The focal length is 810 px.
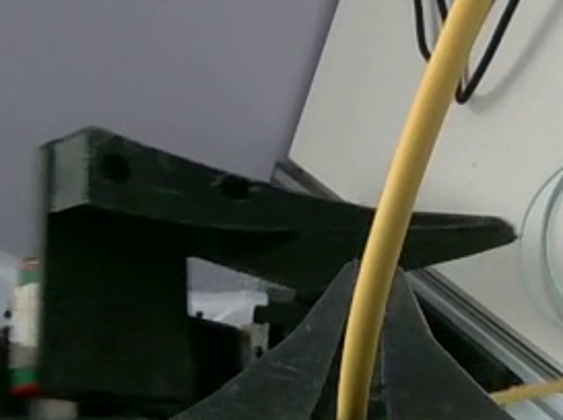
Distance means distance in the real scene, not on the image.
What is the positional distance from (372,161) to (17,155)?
31.5 cm

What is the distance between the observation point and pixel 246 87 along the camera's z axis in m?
0.825

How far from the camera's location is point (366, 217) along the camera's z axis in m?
0.222

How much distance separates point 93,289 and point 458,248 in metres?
0.101

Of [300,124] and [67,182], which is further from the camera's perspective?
[300,124]

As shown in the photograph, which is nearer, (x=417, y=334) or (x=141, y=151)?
(x=417, y=334)

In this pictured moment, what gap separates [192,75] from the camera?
797 millimetres

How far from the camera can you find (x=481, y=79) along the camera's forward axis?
2.028 ft

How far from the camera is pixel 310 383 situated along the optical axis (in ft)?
0.296

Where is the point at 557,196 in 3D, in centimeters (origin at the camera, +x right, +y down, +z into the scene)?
(18.9, -0.9, 53.5)

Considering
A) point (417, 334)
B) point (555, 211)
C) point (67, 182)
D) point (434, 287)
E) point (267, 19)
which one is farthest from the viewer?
point (267, 19)

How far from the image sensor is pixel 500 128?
23.30 inches

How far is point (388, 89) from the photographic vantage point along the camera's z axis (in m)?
0.722

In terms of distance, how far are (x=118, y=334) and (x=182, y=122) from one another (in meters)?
0.619

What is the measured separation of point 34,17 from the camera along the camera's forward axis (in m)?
0.720

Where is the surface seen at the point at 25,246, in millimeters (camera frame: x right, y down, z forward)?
(-233, 33, 791)

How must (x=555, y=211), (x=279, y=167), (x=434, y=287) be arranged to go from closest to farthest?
1. (x=555, y=211)
2. (x=434, y=287)
3. (x=279, y=167)

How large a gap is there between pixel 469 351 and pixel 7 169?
44.0 centimetres

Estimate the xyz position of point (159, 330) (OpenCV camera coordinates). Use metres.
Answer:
(-0.030, 0.031, 0.216)

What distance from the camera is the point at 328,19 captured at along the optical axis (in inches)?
32.78

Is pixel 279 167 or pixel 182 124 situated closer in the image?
pixel 182 124

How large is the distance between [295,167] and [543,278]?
0.359 meters
